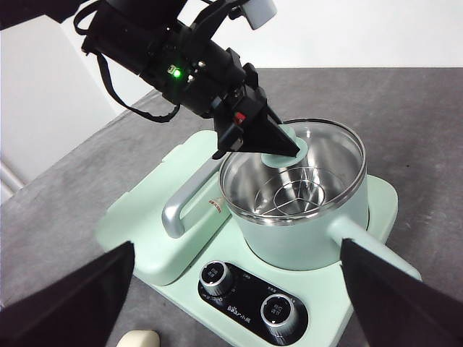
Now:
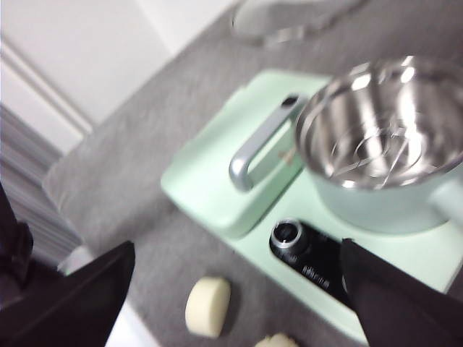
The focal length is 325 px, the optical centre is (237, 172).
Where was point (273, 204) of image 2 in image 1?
[204, 249]
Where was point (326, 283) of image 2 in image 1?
[247, 320]
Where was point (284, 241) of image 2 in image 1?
[211, 283]
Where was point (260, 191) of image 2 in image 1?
[191, 236]
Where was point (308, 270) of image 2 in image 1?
[232, 310]
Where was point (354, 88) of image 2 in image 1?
hidden
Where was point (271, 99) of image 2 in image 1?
[205, 154]
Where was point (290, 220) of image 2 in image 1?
[217, 261]
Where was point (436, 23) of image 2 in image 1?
[343, 97]
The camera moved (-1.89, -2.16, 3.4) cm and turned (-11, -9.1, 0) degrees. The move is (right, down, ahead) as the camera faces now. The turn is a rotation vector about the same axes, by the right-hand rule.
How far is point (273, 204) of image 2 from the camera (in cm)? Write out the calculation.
In image 1: (204, 249)
Lens distortion: small
Without the rotation = (204, 249) rotated by (11, 9.1, 0) degrees = (256, 185)
Parallax in y = 185 - 204 = -19 px
Pixels from centre = 185 - 172 = 13 px
Depth = (focal length × move down - pixels from centre × move ahead) / parallax = (325 × (-2.16) - 13 × 3.4) / (-19) = (-702 - 44.2) / (-19) = -746.2 / (-19) = 39.3 cm
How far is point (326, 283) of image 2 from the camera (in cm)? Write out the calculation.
In image 1: (247, 320)
Lens distortion: small
Without the rotation = (247, 320) rotated by (11, 9.1, 0) degrees = (297, 252)
Parallax in y = 252 - 283 = -31 px
Pixels from centre = 252 - 172 = 80 px
Depth = (focal length × move down - pixels from centre × move ahead) / parallax = (325 × (-2.16) - 80 × 3.4) / (-31) = (-702 - 272) / (-31) = -974 / (-31) = 31.4 cm
